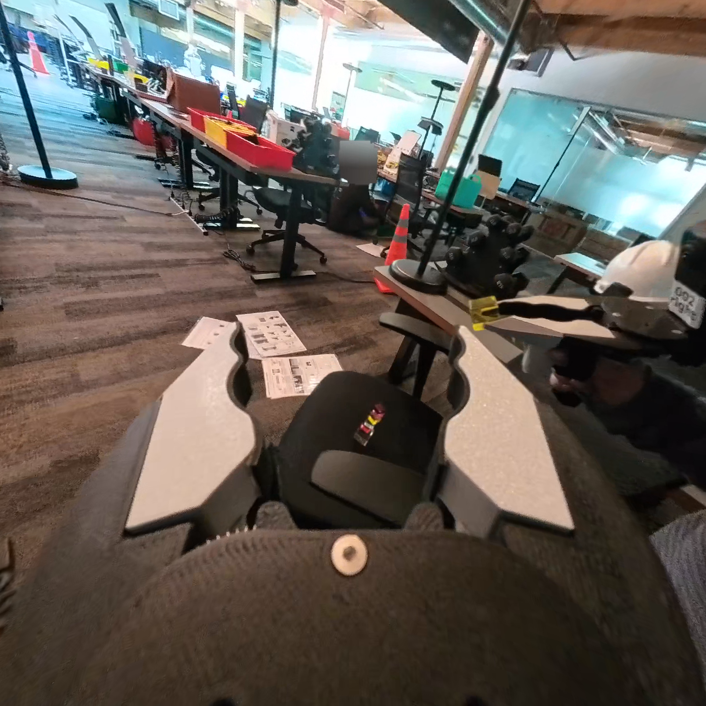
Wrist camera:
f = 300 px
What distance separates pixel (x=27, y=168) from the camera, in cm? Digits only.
254.8
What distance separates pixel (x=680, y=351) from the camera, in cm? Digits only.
25.2
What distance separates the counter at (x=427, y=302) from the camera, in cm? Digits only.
106.3
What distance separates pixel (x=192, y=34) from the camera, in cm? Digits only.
498.8
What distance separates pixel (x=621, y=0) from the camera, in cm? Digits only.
375.1
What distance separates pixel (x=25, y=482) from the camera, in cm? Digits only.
92.3
